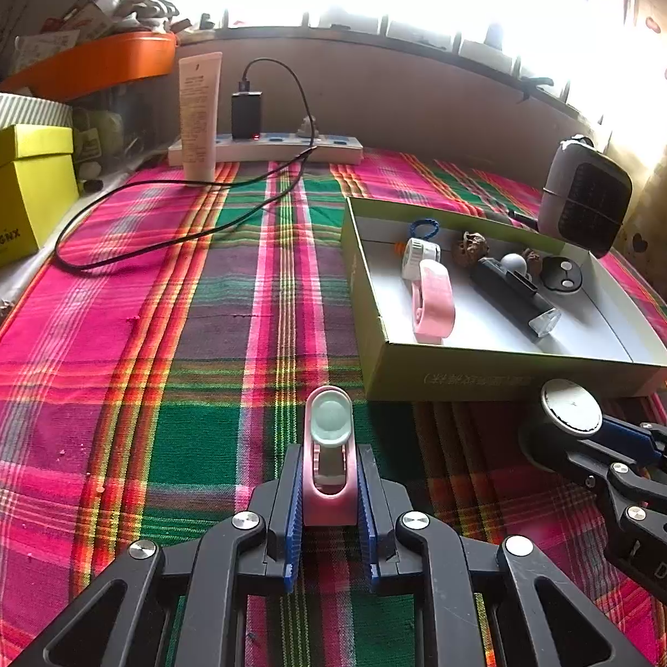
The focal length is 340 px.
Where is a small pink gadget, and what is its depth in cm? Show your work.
Location: (329, 438)
Edges: (303, 456), (356, 456)
Apparent size = 356 - 303 = 53 px
Real size ≈ 1.7 cm
Distance from the camera = focal length * real size / apparent size = 340 * 1.7 / 53 = 10.9 cm
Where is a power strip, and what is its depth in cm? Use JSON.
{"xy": [274, 145], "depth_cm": 35.3}
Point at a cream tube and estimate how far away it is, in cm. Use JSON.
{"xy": [201, 135], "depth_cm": 25.8}
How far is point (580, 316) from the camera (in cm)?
22.1
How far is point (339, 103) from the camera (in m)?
0.453
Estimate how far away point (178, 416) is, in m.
0.135
